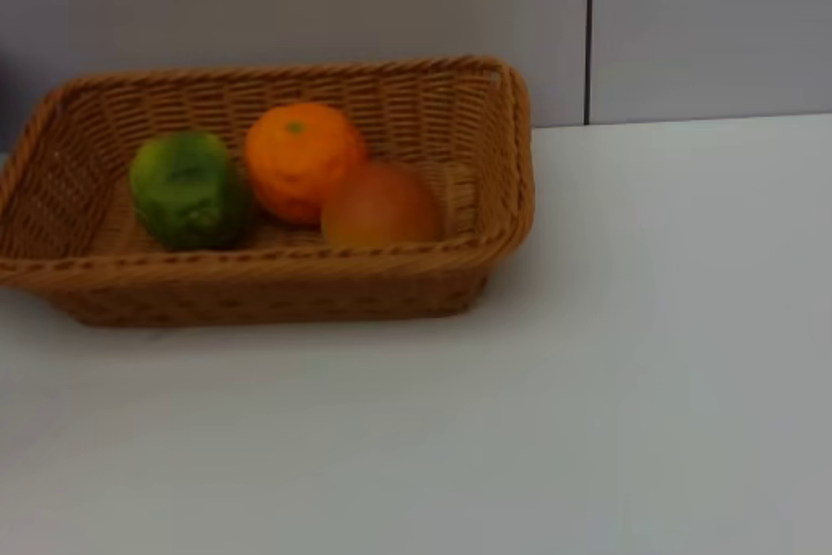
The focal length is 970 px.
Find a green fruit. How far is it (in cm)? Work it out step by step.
Position in the image: (193, 198)
Endpoints: (132, 193), (247, 187)
Apparent size = √((247 - 132)² + (193 - 187)²) = 115 px
Real size ≈ 6.2 cm
Distance from the camera = focal length · real size / apparent size = 970 · 6.2 / 115 = 52.3 cm
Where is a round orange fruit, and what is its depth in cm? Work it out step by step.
Position in the image: (305, 146)
Endpoints: (262, 204), (336, 109)
Apparent size = √((336 - 262)² + (204 - 109)²) = 120 px
Real size ≈ 7.0 cm
Distance from the camera = focal length · real size / apparent size = 970 · 7.0 / 120 = 56.6 cm
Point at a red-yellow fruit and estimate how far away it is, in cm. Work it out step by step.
Position in the image: (383, 203)
Endpoints: (325, 205), (440, 205)
Apparent size = 440 - 325 = 115 px
Real size ≈ 6.3 cm
Distance from the camera = focal length · real size / apparent size = 970 · 6.3 / 115 = 53.1 cm
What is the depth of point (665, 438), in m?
0.474
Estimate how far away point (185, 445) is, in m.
0.493
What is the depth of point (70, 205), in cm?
58.6
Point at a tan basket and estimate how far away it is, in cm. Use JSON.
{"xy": [55, 234], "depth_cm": 56.6}
